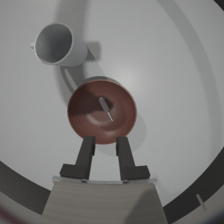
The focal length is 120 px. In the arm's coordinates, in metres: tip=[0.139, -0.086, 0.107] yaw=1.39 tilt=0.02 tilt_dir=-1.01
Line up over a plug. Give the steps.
Plug: at (105, 107)
Going straight down, the gripper lands at: (107, 111)
Offset right in the image: about -0.004 m
Offset up in the image: about 0.009 m
Image right, in the arm's axes = (cos(yaw), sin(yaw)) = (cos(1.39), sin(1.39)) = (0.180, 0.984)
Image up, in the arm's axes = (-sin(yaw), cos(yaw)) = (-0.984, 0.180)
Move = offset right * image right + offset up * image up = -0.004 * (0.180, 0.984) + 0.009 * (-0.984, 0.180) = (-0.010, -0.002) m
Goal = tip + move = (0.139, -0.086) + (-0.010, -0.002) = (0.129, -0.088) m
Distance to move = sqrt((-0.010)^2 + (-0.002)^2) = 0.010 m
Lined up already (within 0.02 m)? 0.010 < 0.02, so yes
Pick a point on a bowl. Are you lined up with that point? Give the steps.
Bowl: at (94, 115)
Going straight down, the gripper lands at: (107, 111)
Offset right in the image: about -0.033 m
Offset up in the image: about -0.016 m
Image right, in the arm's axes = (cos(yaw), sin(yaw)) = (cos(1.39), sin(1.39)) = (0.180, 0.984)
Image up, in the arm's axes = (-sin(yaw), cos(yaw)) = (-0.984, 0.180)
Move = offset right * image right + offset up * image up = -0.033 * (0.180, 0.984) + (-0.016) * (-0.984, 0.180) = (0.010, -0.035) m
Goal = tip + move = (0.139, -0.086) + (0.010, -0.035) = (0.149, -0.121) m
Distance to move = sqrt(0.010^2 + (-0.035)^2) = 0.036 m
Lined up (within 0.02 m)? 0.036 >= 0.02, so no
